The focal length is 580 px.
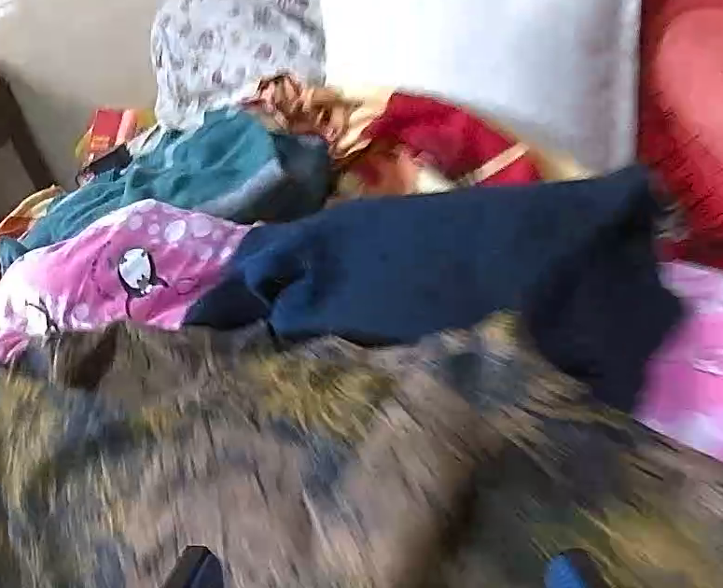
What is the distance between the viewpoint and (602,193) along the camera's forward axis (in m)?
0.333

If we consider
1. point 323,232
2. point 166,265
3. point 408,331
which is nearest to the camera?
point 408,331

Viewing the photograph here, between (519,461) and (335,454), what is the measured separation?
7.4 cm

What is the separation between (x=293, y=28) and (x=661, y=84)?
50.9cm

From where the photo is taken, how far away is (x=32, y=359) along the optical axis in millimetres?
300

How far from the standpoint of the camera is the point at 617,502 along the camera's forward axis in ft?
0.590

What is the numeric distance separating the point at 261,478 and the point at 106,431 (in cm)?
9.9

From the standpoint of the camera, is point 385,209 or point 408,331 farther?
point 385,209

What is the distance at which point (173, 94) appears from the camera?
0.928 m

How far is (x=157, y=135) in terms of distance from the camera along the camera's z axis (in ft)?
3.186

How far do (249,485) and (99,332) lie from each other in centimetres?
14.5

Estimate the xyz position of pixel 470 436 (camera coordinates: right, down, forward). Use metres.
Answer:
(0.043, 0.055, 0.216)

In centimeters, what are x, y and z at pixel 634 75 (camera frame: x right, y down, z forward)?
(29.4, -25.6, 55.4)

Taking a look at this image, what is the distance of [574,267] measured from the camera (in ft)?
0.977

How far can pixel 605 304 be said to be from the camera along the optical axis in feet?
0.952

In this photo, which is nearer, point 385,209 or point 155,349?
point 155,349

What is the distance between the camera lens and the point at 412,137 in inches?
21.78

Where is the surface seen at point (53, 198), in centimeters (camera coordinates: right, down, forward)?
(-48.9, -17.3, 82.1)

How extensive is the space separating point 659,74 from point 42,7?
154.0 centimetres

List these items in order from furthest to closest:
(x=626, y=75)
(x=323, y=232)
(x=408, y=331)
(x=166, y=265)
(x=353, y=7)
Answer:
(x=353, y=7), (x=626, y=75), (x=166, y=265), (x=323, y=232), (x=408, y=331)

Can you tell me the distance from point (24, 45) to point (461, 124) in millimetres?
1545

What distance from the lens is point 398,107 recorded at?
549 millimetres

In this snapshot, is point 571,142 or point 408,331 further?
point 571,142
